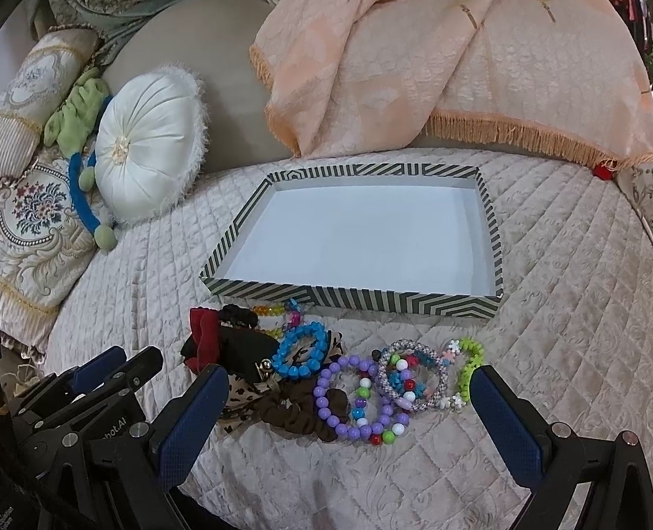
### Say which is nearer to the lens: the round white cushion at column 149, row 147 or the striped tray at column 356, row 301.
The striped tray

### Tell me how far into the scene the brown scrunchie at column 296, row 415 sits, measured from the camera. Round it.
About 0.20 metres

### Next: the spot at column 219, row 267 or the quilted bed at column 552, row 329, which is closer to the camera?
The quilted bed at column 552, row 329

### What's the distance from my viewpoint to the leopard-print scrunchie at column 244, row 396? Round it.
About 0.21 metres

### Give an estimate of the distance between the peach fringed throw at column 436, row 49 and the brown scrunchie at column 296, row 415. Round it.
About 0.52 metres

